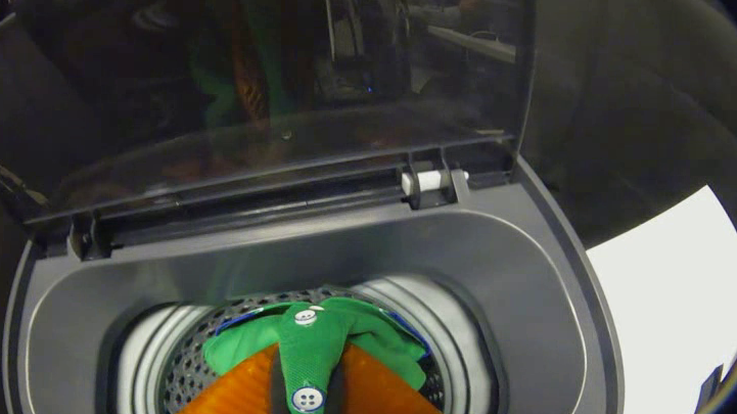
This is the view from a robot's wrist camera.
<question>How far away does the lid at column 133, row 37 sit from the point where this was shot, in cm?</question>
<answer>about 11.0 cm</answer>
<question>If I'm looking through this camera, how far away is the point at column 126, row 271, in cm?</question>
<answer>about 18.0 cm</answer>
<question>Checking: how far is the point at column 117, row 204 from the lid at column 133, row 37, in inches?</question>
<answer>about 5.0 in</answer>
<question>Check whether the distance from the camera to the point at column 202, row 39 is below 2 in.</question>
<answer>nope</answer>
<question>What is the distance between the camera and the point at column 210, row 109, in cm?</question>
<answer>about 15.2 cm</answer>
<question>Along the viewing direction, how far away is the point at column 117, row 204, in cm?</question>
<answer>about 17.4 cm</answer>
